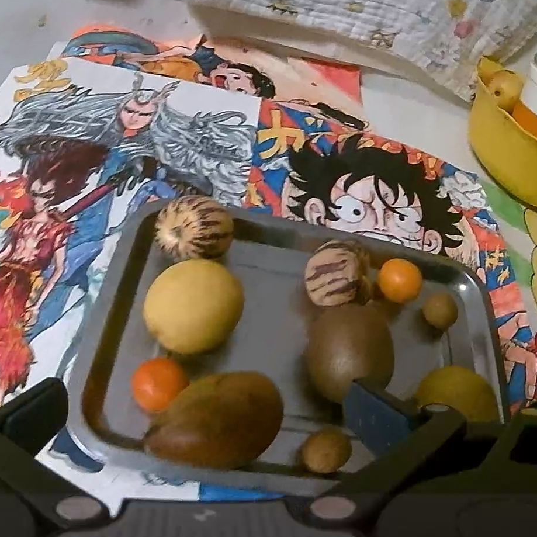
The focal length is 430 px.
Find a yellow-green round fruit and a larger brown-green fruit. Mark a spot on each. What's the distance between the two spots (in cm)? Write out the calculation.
Yellow-green round fruit: at (193, 305), depth ~ 24.3 cm
Larger brown-green fruit: at (222, 422), depth ~ 19.8 cm
Offset across the image ~ 5.5 cm
Depth offset = 24.3 - 19.8 = 4.5 cm
Distance = sqrt(offset across the image**2 + depth offset**2) = sqrt(5.5**2 + 4.5**2) = 7.1 cm
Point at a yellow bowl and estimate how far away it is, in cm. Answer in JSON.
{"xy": [530, 171], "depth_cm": 35.8}
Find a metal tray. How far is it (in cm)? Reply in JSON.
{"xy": [267, 255], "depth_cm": 32.5}
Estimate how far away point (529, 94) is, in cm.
34.7
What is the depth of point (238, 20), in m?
0.44
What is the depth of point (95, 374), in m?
0.25
